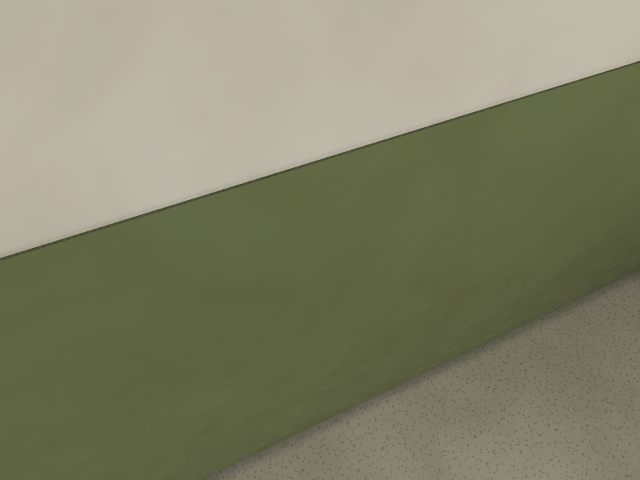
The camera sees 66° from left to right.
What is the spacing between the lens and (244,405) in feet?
3.966

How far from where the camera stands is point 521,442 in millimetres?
1701

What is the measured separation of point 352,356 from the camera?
50.80 inches

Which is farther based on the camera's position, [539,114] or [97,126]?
[539,114]

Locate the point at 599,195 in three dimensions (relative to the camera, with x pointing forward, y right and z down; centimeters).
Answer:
(118.2, 66.6, -10.6)

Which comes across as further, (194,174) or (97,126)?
(194,174)

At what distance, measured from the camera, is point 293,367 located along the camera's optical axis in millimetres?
1156

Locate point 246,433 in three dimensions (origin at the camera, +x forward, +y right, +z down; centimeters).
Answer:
(140.1, -20.8, 54.7)

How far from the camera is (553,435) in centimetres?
172.0

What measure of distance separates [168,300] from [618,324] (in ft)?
6.305

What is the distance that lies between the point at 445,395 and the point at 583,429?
1.595 feet

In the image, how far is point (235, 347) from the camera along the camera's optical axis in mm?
931

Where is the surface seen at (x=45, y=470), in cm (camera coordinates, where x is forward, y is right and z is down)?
(97.8, -54.2, 45.5)

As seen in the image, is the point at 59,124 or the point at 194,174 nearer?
the point at 59,124

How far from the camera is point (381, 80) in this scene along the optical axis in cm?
56.6

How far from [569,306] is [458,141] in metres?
1.587

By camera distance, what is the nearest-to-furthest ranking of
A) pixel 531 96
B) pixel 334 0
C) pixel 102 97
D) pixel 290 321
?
pixel 102 97 → pixel 334 0 → pixel 531 96 → pixel 290 321

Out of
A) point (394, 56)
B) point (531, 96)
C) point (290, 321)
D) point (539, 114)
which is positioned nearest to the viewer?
point (394, 56)

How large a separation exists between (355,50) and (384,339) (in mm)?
918

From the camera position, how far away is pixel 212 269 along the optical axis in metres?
0.700

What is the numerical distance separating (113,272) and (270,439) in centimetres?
113.5

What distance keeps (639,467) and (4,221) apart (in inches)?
78.33

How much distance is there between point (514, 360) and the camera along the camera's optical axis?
1.874 meters
